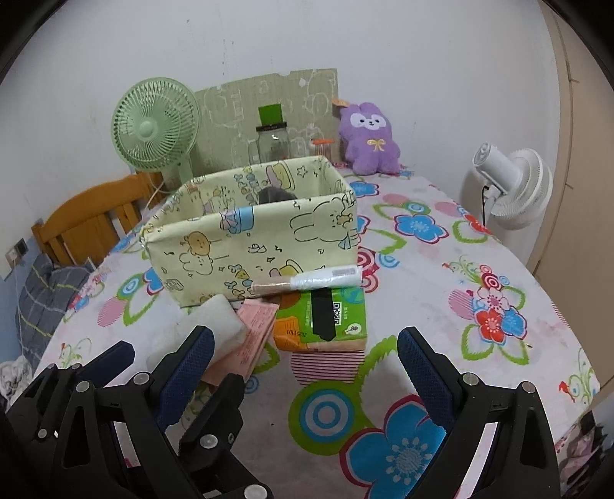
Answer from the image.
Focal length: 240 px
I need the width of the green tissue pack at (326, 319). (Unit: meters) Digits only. 0.070
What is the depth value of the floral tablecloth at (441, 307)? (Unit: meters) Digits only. 0.192
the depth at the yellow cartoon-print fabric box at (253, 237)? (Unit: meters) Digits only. 0.188
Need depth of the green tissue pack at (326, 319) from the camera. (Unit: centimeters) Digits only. 17.8
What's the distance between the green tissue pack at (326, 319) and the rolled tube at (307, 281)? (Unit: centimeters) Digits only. 3.4
